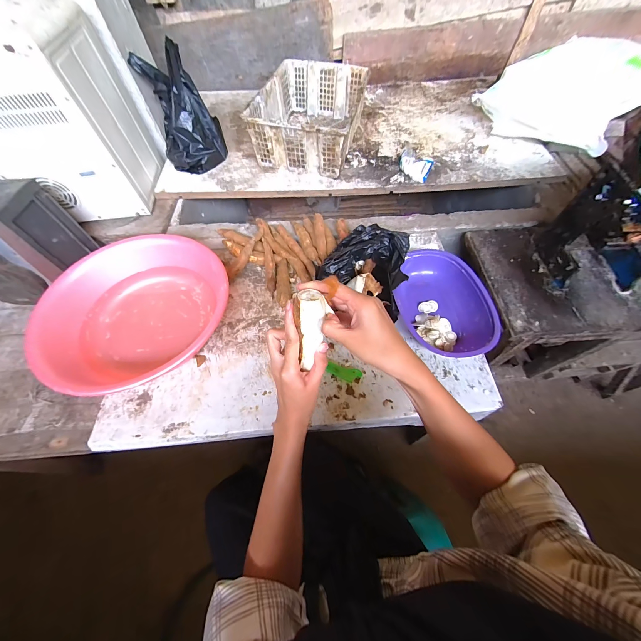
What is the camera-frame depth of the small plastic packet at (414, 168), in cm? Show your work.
Edges: (400, 157), (432, 168)
True size across the view ≈ 11.5 cm
Apparent size = sqrt((432 - 400)^2 + (168 - 157)^2) = 34 px
Focal length ≈ 270 px
Distance from the camera = focal length * true size / apparent size = 270 * 11.5 / 34 = 91.3 cm
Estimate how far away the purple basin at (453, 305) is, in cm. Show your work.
Edges: (397, 305), (495, 306)
True size across the view ≈ 24.7 cm
Apparent size = sqrt((495 - 397)^2 + (306 - 305)^2) = 98 px
Distance from the camera = focal length * true size / apparent size = 270 * 24.7 / 98 = 68.1 cm
